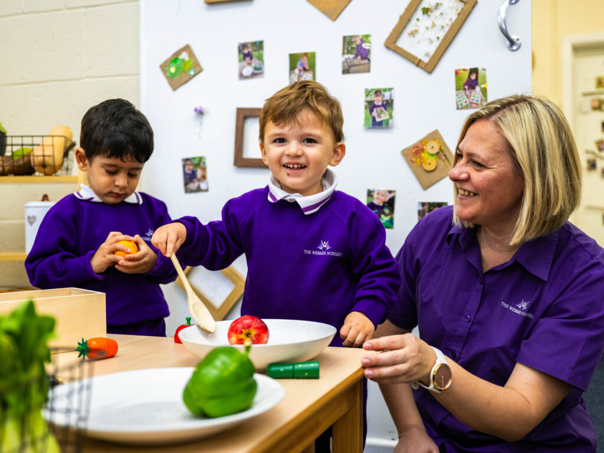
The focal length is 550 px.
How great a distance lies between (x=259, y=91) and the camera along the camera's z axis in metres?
1.93

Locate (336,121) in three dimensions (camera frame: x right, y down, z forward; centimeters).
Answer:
(9, -26, 137)

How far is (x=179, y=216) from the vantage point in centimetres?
202

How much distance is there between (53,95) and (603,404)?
2.82 m

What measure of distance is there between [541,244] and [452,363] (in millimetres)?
340

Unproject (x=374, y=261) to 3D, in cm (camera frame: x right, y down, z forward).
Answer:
(16, 8, 124)

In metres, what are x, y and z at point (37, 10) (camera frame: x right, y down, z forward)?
(-1.09, -0.89, 2.28)

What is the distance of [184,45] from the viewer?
2012 millimetres

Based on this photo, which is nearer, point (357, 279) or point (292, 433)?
point (292, 433)

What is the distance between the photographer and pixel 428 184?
176cm

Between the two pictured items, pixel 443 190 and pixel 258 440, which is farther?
pixel 443 190

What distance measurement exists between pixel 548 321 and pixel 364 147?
0.93 metres

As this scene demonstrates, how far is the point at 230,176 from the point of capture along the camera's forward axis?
6.41 feet

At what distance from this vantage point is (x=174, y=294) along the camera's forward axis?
79.4 inches

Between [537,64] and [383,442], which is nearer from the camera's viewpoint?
[383,442]

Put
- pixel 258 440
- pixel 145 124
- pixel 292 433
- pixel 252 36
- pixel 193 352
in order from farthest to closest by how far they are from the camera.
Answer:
pixel 252 36, pixel 145 124, pixel 193 352, pixel 292 433, pixel 258 440

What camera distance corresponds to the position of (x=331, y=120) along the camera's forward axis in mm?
1346

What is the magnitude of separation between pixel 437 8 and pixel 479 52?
199 millimetres

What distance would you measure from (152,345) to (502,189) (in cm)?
76

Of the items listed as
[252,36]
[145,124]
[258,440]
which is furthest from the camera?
[252,36]

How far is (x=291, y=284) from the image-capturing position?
127cm

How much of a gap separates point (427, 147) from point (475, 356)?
2.68 ft

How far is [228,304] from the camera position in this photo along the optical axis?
195 centimetres
